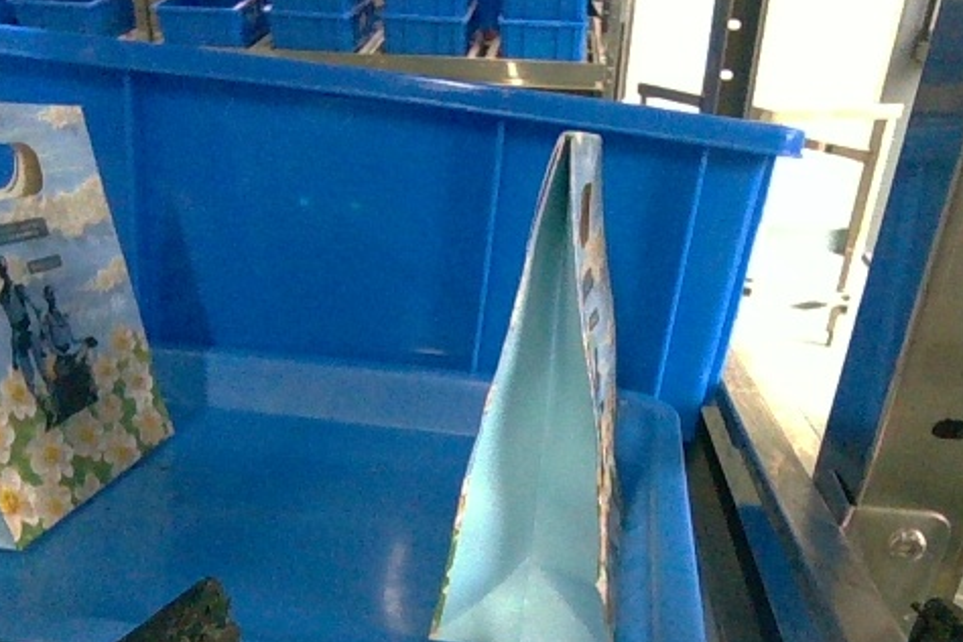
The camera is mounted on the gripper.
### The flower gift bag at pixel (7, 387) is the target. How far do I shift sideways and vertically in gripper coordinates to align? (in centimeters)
Go 19.4 centimeters to the left and 6.9 centimeters down.

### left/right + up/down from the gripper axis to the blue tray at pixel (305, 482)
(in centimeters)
The alignment correction needed for the blue tray at pixel (305, 482) in the tool frame is 10.1 centimeters to the left and 14.0 centimeters down.

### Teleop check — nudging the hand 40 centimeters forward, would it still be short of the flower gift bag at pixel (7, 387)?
No

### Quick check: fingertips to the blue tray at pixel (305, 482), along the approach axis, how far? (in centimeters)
The blue tray at pixel (305, 482): 23.0 centimeters.

